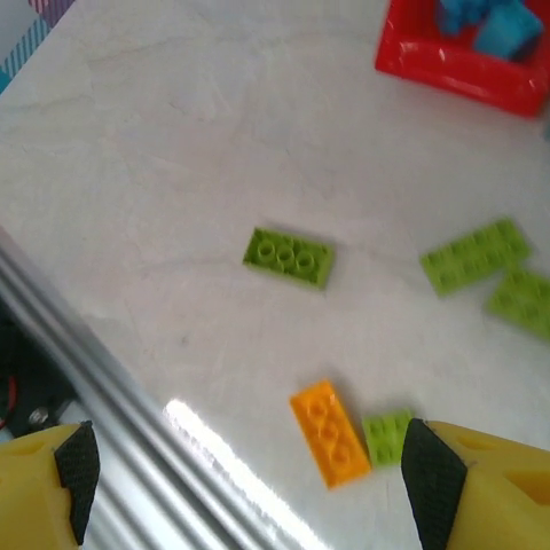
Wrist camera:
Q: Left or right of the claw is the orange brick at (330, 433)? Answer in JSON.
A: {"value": "right"}
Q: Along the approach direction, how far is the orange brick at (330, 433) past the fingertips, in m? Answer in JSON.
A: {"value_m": 0.153}
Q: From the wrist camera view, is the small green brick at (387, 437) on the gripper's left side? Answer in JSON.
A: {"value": false}
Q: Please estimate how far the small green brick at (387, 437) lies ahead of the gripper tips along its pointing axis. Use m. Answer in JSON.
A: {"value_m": 0.143}
